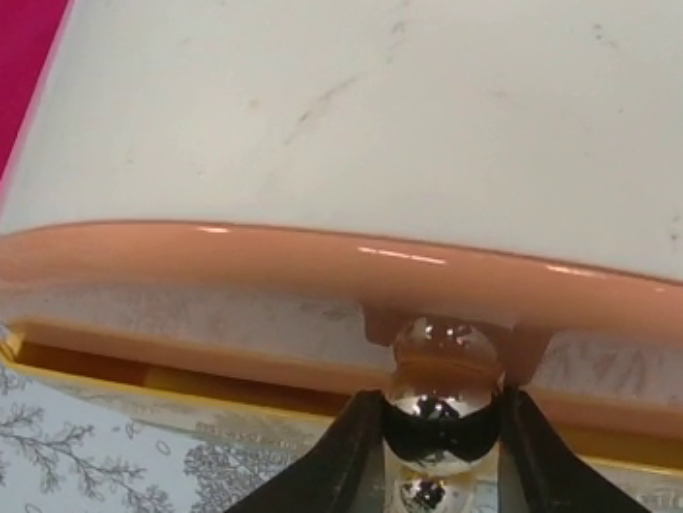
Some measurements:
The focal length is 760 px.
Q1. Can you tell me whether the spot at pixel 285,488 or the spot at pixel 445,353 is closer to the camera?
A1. The spot at pixel 285,488.

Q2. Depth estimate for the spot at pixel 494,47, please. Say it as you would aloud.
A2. Eleven centimetres.

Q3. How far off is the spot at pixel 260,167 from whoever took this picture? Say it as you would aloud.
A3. Eleven centimetres.

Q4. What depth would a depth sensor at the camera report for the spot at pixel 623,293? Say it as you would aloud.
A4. Ten centimetres.

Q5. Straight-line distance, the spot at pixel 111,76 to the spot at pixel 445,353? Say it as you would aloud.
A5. Seven centimetres.

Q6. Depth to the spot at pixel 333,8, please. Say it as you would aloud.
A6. Twelve centimetres.

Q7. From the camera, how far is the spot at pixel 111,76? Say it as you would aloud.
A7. Fourteen centimetres.

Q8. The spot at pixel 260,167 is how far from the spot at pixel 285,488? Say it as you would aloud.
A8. Five centimetres.

